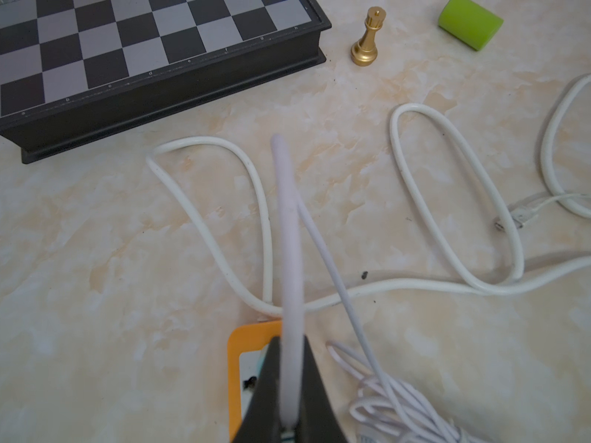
Estimate depth: the green cylinder at [468, 23].
A: 12.5 cm
B: 27.0 cm
C: 58.3 cm
D: 126.0 cm
B: 27.0 cm
Identify the one closer to the camera: point [327, 62] or point [214, 399].
A: point [327, 62]
B: point [214, 399]
B: point [214, 399]
So how far away from us is point [249, 150] in this picture?
A: 37.6 cm
B: 60.3 cm
C: 14.6 cm
D: 23.5 cm
D: 23.5 cm
How far is point [214, 399] to the green cylinder at [468, 23]?
A: 28.4 cm
B: 41.3 cm
C: 19.5 cm
B: 41.3 cm
